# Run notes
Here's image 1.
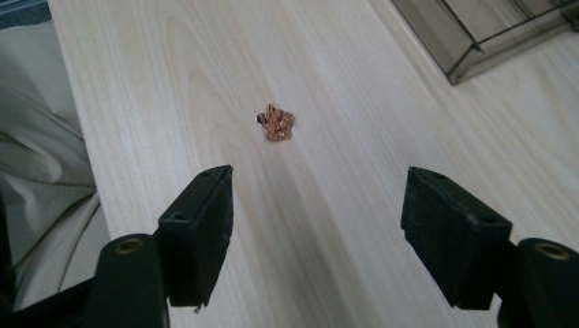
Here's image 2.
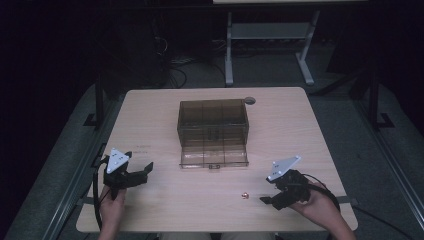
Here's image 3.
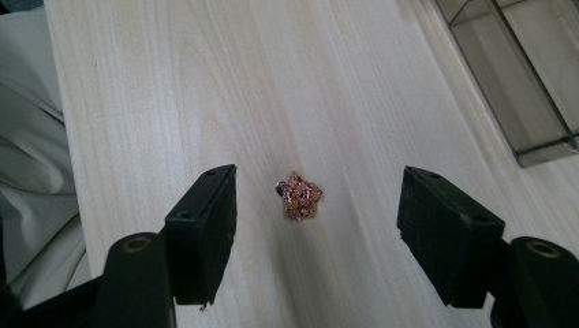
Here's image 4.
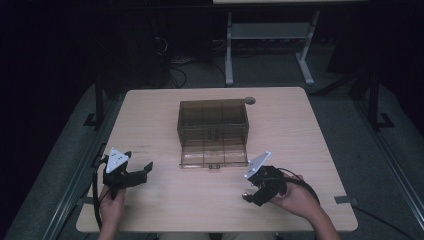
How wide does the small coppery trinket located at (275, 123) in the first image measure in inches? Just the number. 0.8
